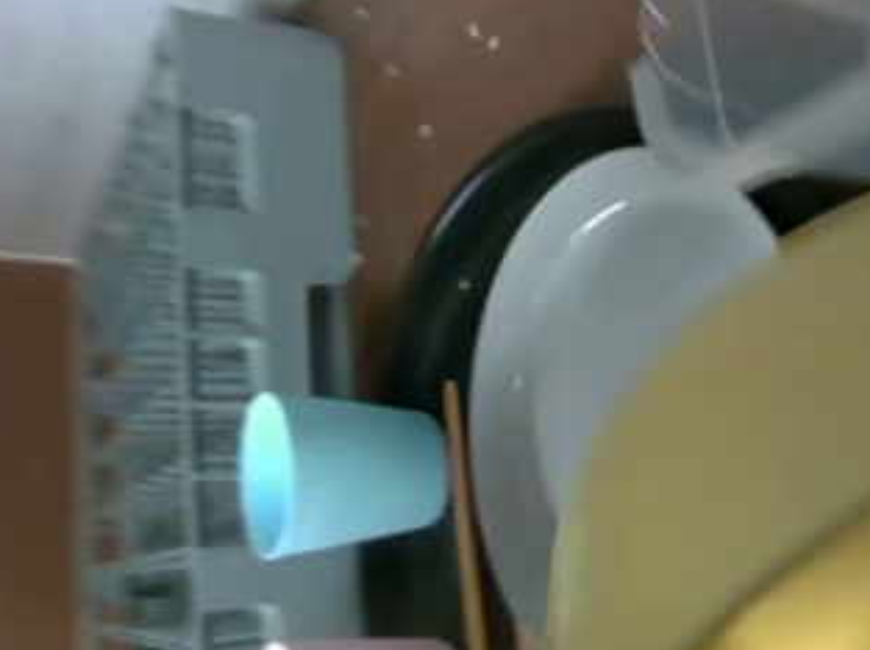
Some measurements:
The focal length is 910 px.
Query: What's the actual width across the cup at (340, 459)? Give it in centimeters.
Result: I'd put it at 6.4 centimeters.
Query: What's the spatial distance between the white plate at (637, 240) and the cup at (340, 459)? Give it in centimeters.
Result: That's roughly 16.6 centimeters.
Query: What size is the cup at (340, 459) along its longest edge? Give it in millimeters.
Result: Looks like 103 millimeters.
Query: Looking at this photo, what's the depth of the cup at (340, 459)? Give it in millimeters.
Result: It's about 397 millimeters away.
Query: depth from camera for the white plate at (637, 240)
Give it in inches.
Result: It's about 12.6 inches away.
